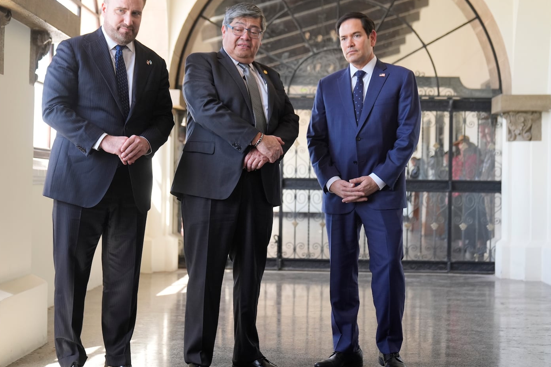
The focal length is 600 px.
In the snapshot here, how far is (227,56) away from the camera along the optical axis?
3.15 m

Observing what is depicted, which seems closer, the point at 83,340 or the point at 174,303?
the point at 83,340

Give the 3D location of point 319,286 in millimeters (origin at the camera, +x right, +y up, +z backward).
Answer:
(482, -1116, -6550)

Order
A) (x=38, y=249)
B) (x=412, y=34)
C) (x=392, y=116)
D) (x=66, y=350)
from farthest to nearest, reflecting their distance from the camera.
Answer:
(x=412, y=34)
(x=38, y=249)
(x=392, y=116)
(x=66, y=350)

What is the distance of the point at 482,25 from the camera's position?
773 cm

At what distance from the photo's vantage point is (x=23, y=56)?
3.68m

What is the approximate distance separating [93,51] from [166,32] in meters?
4.76

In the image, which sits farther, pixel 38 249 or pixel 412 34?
pixel 412 34

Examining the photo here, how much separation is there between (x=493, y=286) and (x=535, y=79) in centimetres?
259

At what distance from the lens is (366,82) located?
135 inches

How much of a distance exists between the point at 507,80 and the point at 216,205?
5593 mm

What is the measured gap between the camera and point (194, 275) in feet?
10.1

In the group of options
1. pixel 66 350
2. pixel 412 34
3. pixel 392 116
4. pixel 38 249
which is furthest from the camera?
pixel 412 34

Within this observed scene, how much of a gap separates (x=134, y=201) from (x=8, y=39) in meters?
1.37

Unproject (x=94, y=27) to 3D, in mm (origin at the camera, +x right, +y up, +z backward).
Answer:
(-2091, 1800, -6955)

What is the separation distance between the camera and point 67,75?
2811mm

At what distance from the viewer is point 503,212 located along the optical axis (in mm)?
7598

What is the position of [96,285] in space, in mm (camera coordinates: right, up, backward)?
(-1799, -1027, -6064)

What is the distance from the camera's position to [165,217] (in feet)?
24.8

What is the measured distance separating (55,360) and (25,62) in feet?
5.91

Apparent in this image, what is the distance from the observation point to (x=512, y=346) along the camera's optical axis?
3970 millimetres

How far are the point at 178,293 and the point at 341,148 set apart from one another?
3019 millimetres

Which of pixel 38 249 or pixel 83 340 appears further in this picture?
pixel 38 249
